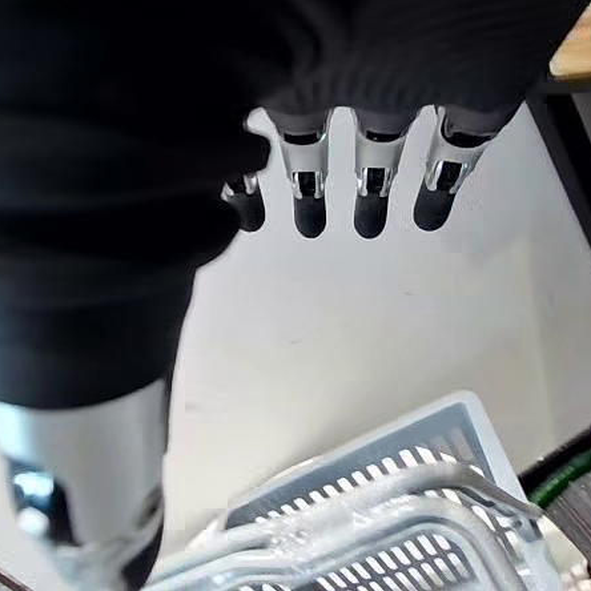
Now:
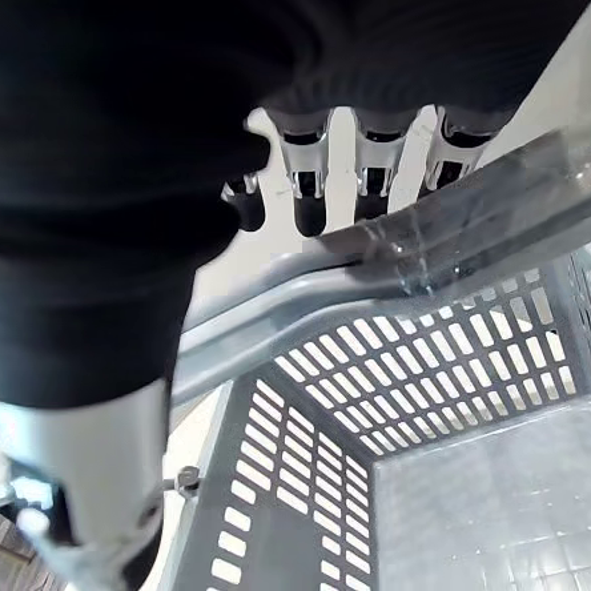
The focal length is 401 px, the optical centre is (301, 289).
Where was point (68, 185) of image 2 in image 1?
on the gripper
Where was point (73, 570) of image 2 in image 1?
on the gripper
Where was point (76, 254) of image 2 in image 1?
on the gripper
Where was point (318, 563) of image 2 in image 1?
out of view
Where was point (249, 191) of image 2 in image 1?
on the gripper
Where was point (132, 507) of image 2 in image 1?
on the gripper
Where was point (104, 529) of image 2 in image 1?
on the gripper
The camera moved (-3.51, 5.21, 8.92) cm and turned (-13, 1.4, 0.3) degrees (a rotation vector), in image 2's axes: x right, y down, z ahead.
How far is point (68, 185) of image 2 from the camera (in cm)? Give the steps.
Same point in image 1: it moves with the camera, so can't triangulate
Estimated depth: about 4.9 cm
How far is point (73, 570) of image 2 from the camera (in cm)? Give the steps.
Same point in image 1: it moves with the camera, so can't triangulate
Estimated depth: about 8.1 cm
